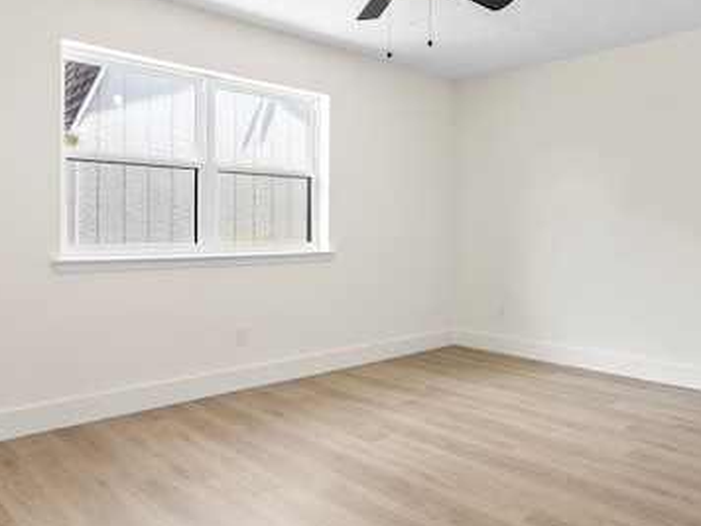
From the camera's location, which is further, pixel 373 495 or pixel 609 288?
pixel 609 288

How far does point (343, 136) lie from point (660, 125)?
7.87 ft

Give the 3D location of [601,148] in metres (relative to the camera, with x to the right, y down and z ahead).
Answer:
(1.97, -0.89, 4.16)

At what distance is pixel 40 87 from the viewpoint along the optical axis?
3241 mm

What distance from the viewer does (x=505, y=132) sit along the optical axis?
4.86 m

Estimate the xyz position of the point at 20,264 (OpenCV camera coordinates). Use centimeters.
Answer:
(-169, 0, 323)

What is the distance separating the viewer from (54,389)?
336 cm

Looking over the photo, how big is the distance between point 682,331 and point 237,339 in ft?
10.1

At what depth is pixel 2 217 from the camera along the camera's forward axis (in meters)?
3.17

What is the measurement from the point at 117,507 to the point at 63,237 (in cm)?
162

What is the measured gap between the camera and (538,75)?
457 cm

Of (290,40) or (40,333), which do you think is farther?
(290,40)

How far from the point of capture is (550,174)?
453 centimetres

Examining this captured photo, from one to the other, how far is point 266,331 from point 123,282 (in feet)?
3.40

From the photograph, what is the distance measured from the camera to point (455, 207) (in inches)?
211

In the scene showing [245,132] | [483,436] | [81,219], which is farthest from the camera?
[245,132]

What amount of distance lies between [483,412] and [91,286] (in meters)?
2.38

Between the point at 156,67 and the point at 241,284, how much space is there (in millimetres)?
1499

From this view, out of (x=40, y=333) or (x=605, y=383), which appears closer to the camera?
(x=40, y=333)

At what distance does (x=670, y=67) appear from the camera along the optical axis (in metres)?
3.71

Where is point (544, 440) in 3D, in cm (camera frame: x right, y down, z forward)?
(102, 92, 290)

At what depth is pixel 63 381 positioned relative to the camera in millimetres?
3393

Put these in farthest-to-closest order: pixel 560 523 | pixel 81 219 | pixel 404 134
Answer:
pixel 404 134
pixel 81 219
pixel 560 523
